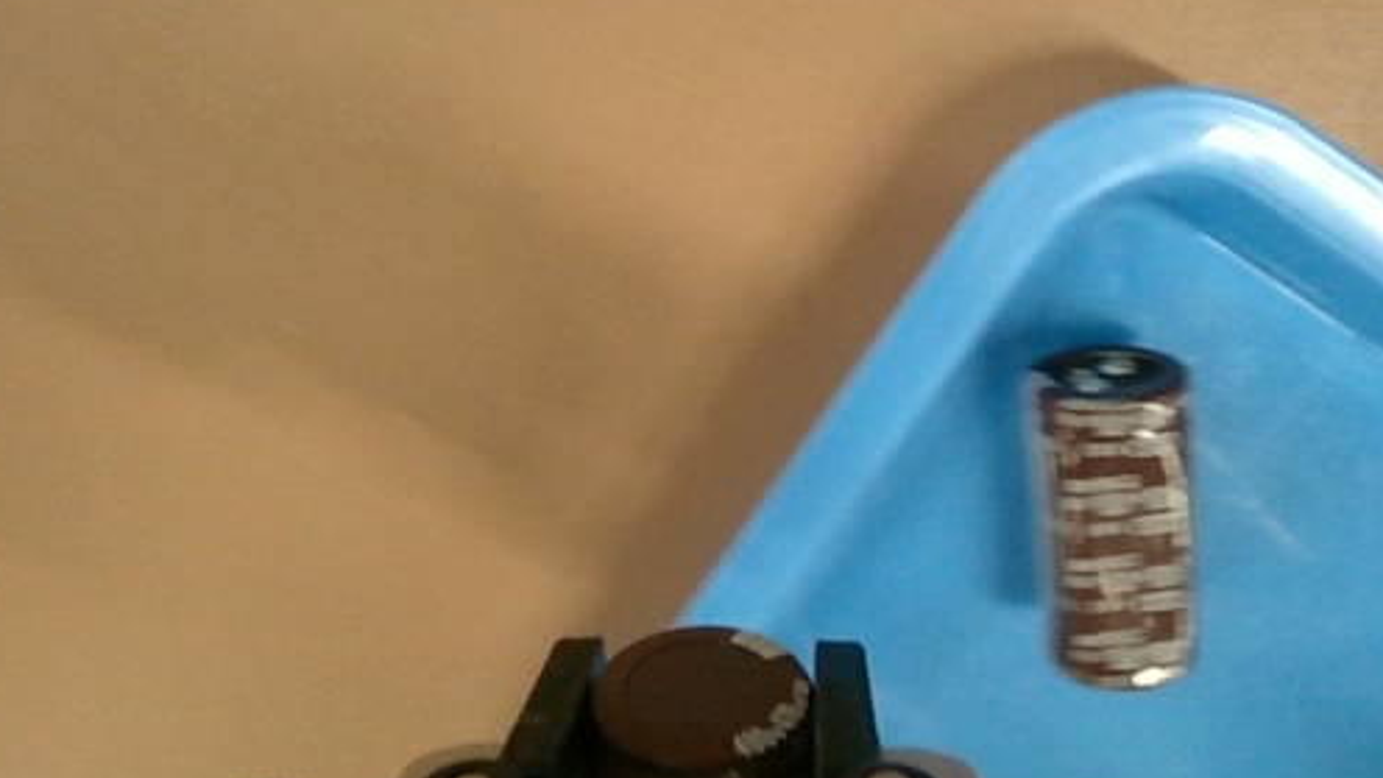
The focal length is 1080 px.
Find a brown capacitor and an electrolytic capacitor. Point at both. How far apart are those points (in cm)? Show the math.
Brown capacitor: at (704, 709), depth ≈ 13.8 cm
Electrolytic capacitor: at (1108, 411), depth ≈ 19.4 cm
Offset in the image plane ≈ 7.7 cm
Depth offset = 19.4 - 13.8 = 5.6 cm
Straight-line distance = sqrt(offset in the image plane^2 + depth offset^2) = sqrt(7.7^2 + 5.6^2) = 9.5 cm
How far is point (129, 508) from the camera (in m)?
0.250
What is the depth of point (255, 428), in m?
0.240
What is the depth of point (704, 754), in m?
0.130
